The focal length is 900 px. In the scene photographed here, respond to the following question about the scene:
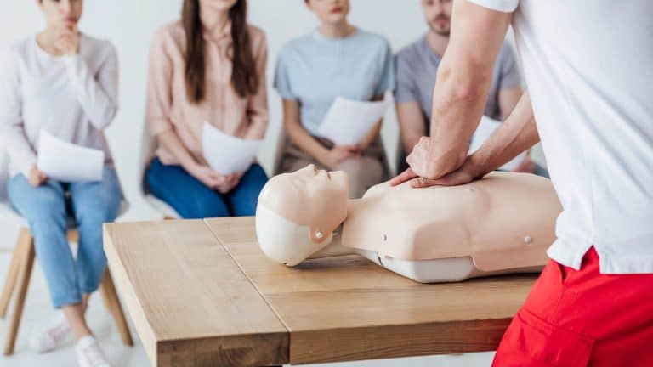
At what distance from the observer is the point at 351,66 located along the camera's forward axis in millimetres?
3543

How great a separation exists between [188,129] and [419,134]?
2.85 feet

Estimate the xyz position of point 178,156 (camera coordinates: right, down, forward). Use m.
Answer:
(-0.54, -0.10, 3.25)

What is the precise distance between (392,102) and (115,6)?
4.18 feet

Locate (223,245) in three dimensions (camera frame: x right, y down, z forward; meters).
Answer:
(-0.19, 0.12, 1.68)

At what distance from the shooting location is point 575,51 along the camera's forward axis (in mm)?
1186

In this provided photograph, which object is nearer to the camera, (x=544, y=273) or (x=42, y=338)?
(x=544, y=273)

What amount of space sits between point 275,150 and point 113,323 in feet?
2.96

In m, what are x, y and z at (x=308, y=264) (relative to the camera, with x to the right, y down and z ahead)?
(-0.03, 0.14, 1.60)

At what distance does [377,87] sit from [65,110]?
1.20 m

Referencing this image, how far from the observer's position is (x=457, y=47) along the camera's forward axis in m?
1.28

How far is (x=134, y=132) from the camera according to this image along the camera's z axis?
13.0 feet

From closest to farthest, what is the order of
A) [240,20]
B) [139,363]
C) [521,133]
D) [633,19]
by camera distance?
[633,19], [521,133], [139,363], [240,20]

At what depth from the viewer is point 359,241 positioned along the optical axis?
1556 millimetres

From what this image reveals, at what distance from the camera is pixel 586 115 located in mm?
1200

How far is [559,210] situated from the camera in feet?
5.15

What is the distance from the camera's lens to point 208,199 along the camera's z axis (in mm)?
3111

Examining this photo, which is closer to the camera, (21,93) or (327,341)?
(327,341)

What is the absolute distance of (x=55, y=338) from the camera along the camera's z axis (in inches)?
116

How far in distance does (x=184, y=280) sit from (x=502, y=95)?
7.40ft

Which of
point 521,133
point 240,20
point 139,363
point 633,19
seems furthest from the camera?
point 240,20

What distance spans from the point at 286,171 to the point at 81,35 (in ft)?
3.01
